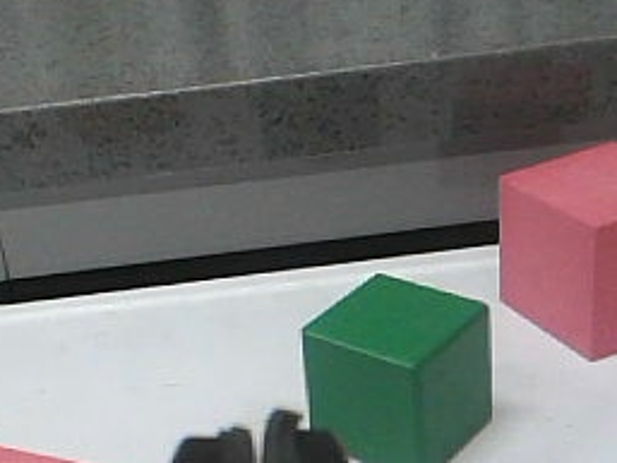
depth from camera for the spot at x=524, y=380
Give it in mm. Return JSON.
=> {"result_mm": 459}
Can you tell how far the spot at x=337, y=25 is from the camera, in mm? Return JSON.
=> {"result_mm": 578}
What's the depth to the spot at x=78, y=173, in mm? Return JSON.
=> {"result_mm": 526}
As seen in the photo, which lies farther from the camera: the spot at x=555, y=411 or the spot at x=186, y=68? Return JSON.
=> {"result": "spot at x=186, y=68"}
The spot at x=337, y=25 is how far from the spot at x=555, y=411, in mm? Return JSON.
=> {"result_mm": 230}
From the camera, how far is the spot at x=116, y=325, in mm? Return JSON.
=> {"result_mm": 524}
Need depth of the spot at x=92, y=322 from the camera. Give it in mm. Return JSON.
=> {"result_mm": 528}
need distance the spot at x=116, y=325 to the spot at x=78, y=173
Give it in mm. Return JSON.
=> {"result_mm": 70}
